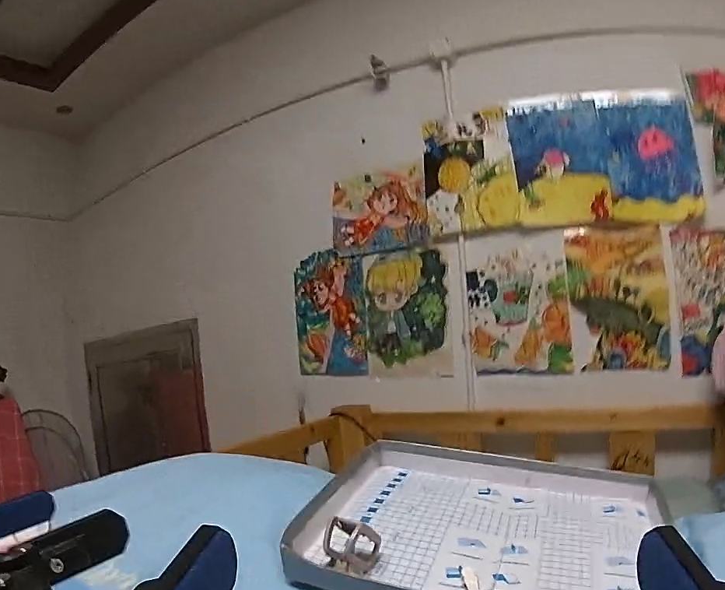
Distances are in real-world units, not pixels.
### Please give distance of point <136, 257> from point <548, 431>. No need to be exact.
177 centimeters or so.

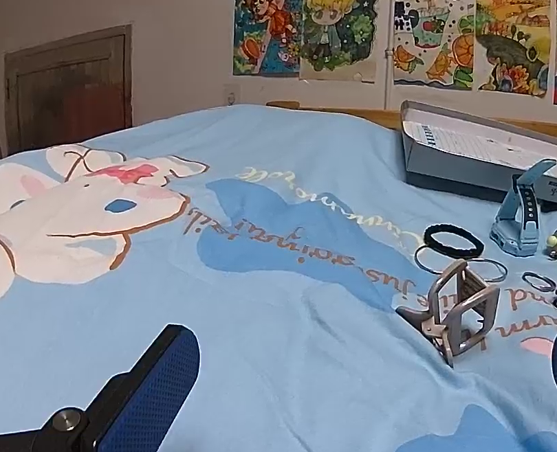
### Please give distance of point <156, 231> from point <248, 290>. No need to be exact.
8 centimeters or so.

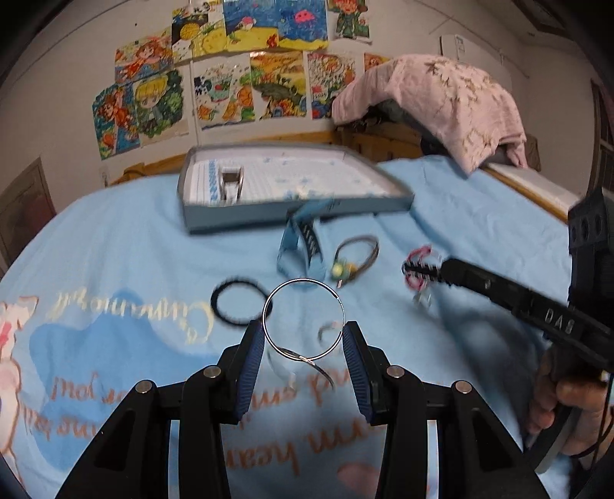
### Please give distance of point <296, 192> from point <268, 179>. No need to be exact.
6 centimeters or so.

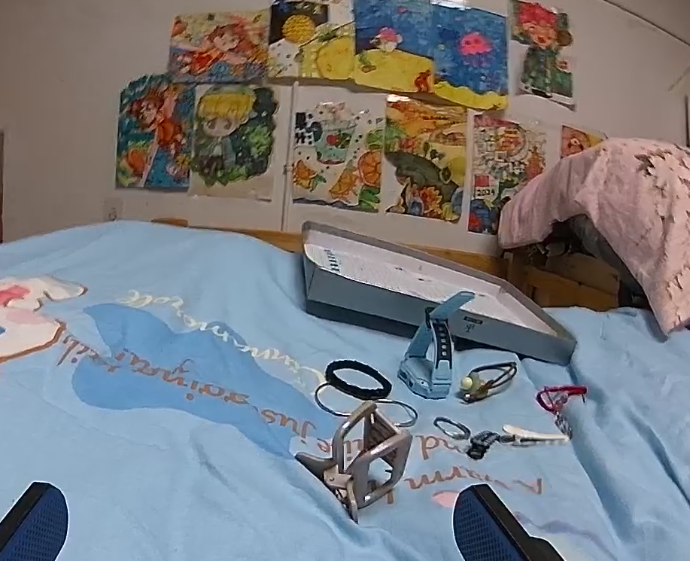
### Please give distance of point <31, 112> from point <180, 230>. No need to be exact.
117 centimeters or so.

